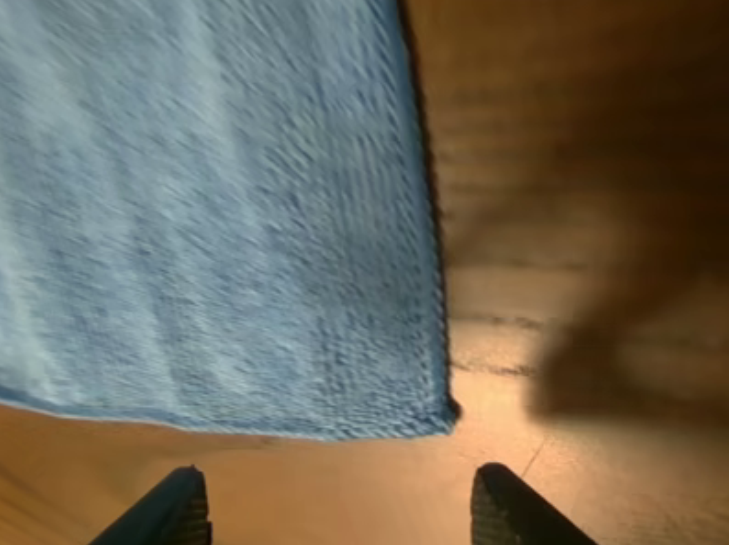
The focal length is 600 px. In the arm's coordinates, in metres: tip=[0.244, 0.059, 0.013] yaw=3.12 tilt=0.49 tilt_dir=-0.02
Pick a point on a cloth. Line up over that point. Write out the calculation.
Cloth: pixel (90, 206)
Where the gripper would land: (397, 420)
Gap right in the image ≈ -0.078 m
Gap up in the image ≈ 0.032 m
Image right, in the arm's axes = (cos(yaw), sin(yaw)) = (cos(3.12), sin(3.12)) = (-1.000, 0.022)
Image up, in the arm's axes = (-sin(yaw), cos(yaw)) = (-0.022, -1.000)
Move = gap right * image right + gap up * image up = -0.078 * (-1.000, 0.022) + 0.032 * (-0.022, -1.000) = (0.077, -0.034) m
Target = tip + move = (0.244, 0.059) + (0.077, -0.034) = (0.321, 0.025) m
Distance to move = sqrt(0.077^2 + (-0.034)^2) = 0.084 m
Lined up to begin with (within 0.02 m)? 0.084 >= 0.02, so no
